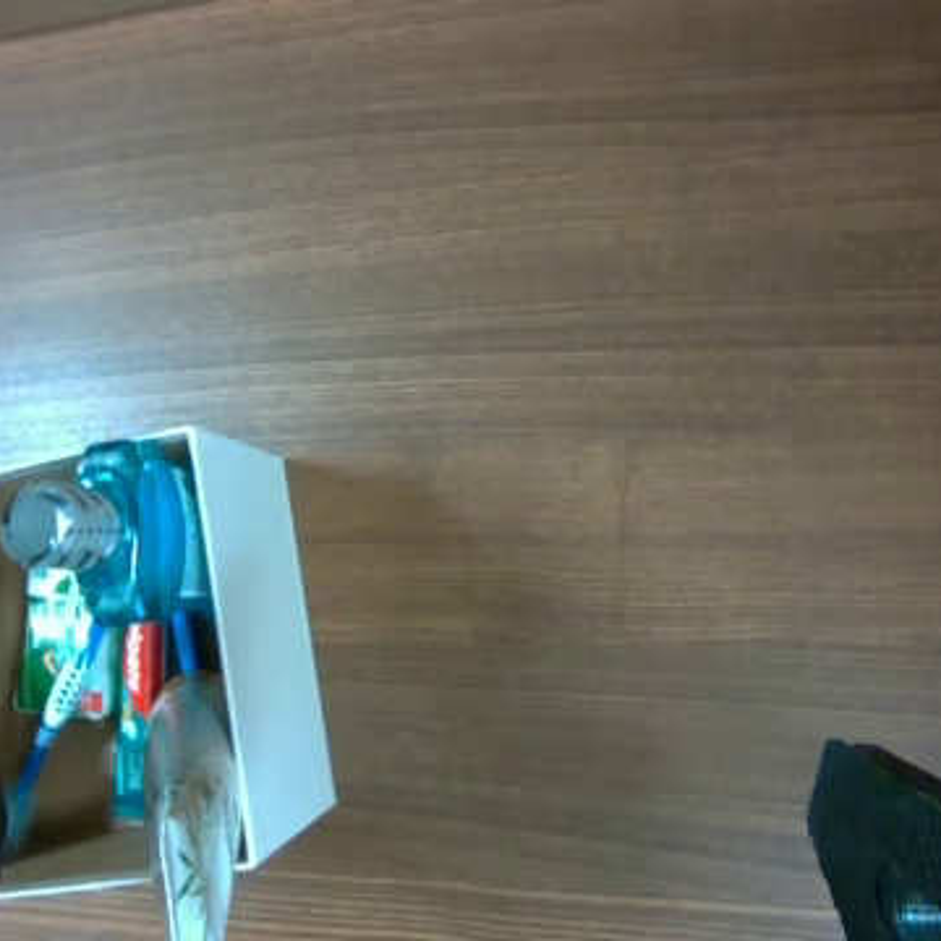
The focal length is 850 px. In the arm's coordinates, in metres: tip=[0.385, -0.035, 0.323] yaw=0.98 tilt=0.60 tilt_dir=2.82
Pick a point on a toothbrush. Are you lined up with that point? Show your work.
Toothbrush: at (66, 683)
Where the gripper would land if lowered straight down: (552, 635)
Gap right in the picture ~ -0.250 m
Gap up in the picture ~ -0.027 m
Picture right, in the arm's axes = (cos(yaw), sin(yaw)) = (cos(0.98), sin(0.98)) = (0.557, 0.830)
Picture up, in the arm's axes = (-sin(yaw), cos(yaw)) = (-0.830, 0.557)
Move = gap right * picture right + gap up * picture up = -0.250 * (0.557, 0.830) + (-0.027) * (-0.830, 0.557) = (-0.117, -0.223) m
New position = tip + move = (0.385, -0.035) + (-0.117, -0.223) = (0.268, -0.258) m
Length of the move = sqrt((-0.117)**2 + (-0.223)**2) = 0.252 m
Lined up (within 0.02 m)? 0.252 >= 0.02, so no
